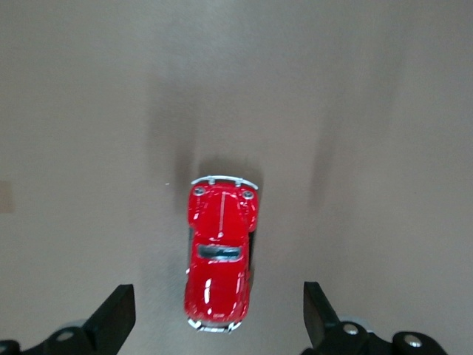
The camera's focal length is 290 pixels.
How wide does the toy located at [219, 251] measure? 3.8 centimetres.
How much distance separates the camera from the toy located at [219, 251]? 17.7 centimetres.
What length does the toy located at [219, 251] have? 10.8 centimetres.
